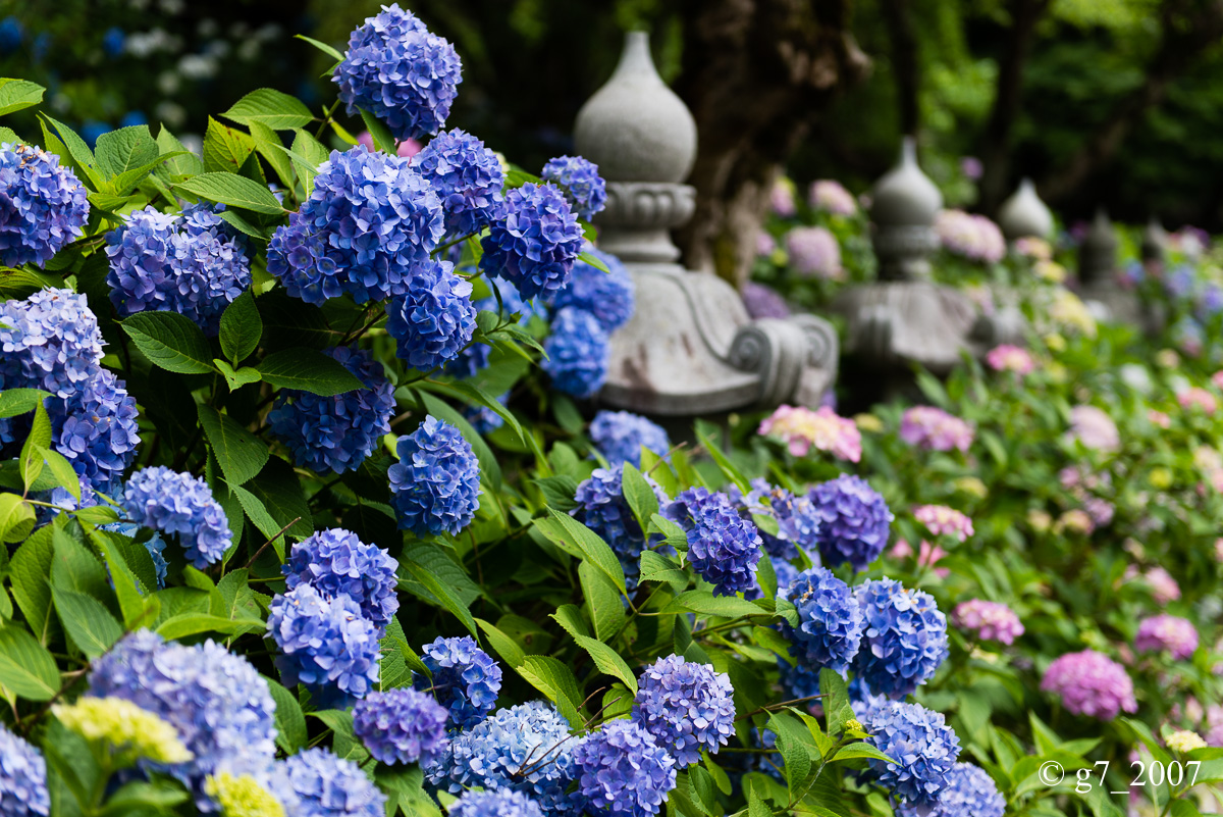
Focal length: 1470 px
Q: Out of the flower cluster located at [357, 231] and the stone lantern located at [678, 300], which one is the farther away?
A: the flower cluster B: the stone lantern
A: B: the stone lantern
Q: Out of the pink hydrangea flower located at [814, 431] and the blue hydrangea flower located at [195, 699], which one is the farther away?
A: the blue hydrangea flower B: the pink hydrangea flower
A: B: the pink hydrangea flower
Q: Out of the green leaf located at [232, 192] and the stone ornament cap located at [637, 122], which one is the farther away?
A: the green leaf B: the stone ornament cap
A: B: the stone ornament cap
